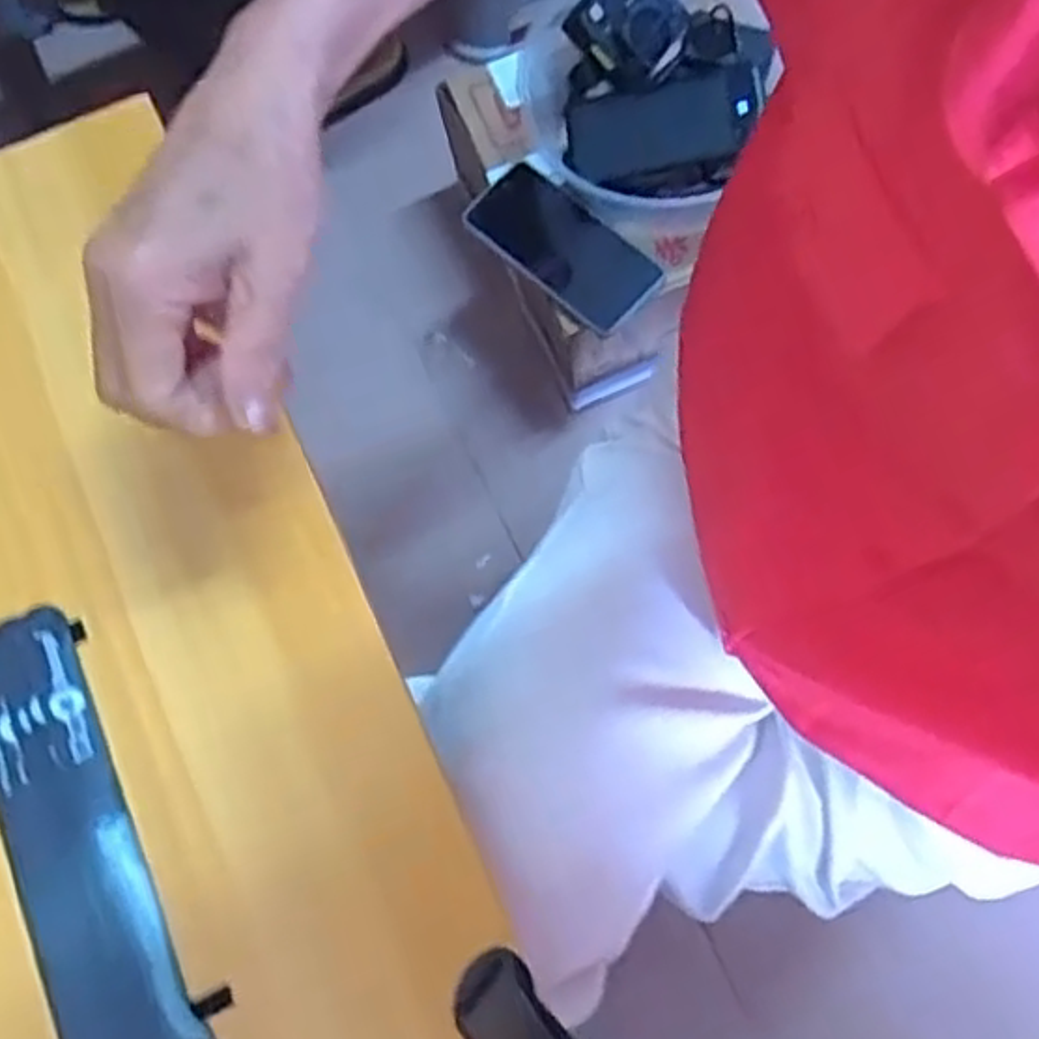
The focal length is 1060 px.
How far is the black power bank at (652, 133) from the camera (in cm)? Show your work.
Opposite edges: (566, 153), (761, 106)
Actual size ≈ 15.7 cm
Size in the image = √((761 - 566)² + (153 - 106)²) = 201 px
Distance from the camera = focal length × actual size / size in the image = 1060 × 15.7 / 201 = 82.8 cm
